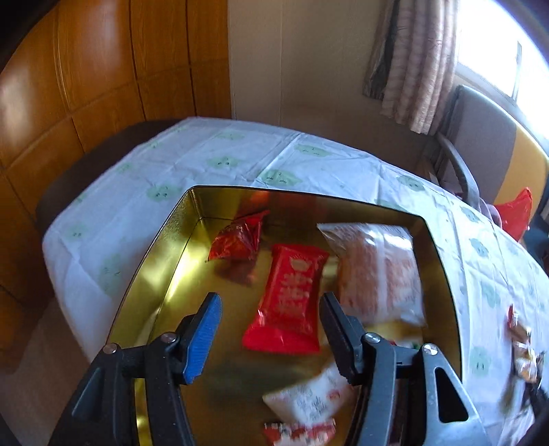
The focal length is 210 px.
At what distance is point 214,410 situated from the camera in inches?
5.02

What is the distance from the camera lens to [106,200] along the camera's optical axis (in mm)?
296

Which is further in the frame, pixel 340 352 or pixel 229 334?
pixel 229 334

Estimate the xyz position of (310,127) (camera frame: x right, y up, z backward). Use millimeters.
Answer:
(273, 762, -1270)

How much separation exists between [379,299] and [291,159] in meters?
0.28

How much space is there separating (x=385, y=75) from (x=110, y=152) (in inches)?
49.76

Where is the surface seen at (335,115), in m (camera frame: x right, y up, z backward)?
(0.411, 0.788, -1.117)

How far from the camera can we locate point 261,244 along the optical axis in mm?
235

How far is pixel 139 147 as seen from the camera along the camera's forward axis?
0.43 m

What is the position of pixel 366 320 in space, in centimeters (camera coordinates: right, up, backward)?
(7.6, -6.3, -14.4)

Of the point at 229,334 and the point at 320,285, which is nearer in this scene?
the point at 229,334

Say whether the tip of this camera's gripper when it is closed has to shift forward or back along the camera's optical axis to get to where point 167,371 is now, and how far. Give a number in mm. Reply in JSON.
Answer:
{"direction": "back", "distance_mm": 76}

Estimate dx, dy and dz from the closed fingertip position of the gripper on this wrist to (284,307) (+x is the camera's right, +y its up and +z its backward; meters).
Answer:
(0.013, -0.022, -0.040)

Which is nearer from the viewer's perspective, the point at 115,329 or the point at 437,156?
the point at 115,329

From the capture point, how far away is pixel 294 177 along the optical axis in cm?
31.5

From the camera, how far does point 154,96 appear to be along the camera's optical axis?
2.673 feet

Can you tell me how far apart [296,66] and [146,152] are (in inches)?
45.32

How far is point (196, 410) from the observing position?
0.13 meters

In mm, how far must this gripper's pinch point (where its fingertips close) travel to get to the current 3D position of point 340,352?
64

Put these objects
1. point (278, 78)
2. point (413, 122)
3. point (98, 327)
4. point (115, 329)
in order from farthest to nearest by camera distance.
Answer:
point (278, 78) → point (413, 122) → point (98, 327) → point (115, 329)

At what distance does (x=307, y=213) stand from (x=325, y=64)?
4.084 ft

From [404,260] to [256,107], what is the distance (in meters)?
1.57

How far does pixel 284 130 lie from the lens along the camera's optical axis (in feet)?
1.45

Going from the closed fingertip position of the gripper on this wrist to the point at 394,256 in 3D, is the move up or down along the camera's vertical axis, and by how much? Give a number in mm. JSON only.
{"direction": "up", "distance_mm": 21}

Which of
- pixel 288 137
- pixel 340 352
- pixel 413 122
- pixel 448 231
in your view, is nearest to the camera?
pixel 340 352

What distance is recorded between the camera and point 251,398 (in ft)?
0.45

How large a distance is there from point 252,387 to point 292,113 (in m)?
1.50
